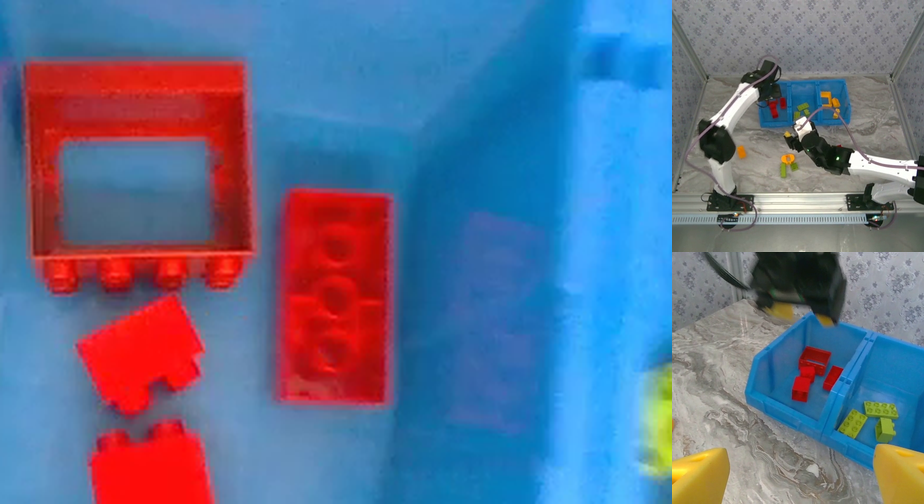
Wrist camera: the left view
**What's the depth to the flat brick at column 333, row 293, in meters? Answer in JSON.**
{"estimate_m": 0.280}

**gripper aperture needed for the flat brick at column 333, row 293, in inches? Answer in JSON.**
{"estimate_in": 1.3}

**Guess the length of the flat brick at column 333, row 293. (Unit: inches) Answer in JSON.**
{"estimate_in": 2.5}

